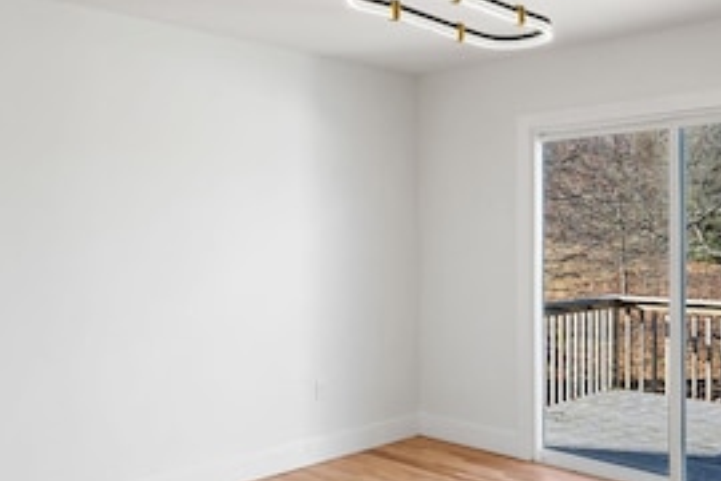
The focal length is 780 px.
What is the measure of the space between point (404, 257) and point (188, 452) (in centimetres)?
196

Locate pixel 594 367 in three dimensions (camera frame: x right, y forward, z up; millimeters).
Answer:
(1502, 4919, -811)

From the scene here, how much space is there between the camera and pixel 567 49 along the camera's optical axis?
178 inches

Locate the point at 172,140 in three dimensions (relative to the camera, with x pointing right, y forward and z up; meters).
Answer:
(-0.98, 4.11, 0.53)

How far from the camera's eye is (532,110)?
468 centimetres

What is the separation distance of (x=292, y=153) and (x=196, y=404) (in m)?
1.55

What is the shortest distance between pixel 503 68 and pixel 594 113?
734 mm

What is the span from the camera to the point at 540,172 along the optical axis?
4.75 metres

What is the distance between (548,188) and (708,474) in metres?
1.86

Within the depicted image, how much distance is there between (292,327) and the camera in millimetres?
4673

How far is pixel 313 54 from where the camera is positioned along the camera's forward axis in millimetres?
4752

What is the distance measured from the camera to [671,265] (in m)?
4.13

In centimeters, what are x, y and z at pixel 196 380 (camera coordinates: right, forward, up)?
(-88, 421, -76)

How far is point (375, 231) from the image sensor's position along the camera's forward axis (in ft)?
16.9

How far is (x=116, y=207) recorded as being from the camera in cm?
389

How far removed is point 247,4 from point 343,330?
2135 millimetres

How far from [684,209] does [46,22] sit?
3327mm

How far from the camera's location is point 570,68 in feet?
14.8

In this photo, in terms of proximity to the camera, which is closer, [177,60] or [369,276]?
[177,60]

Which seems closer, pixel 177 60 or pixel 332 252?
pixel 177 60
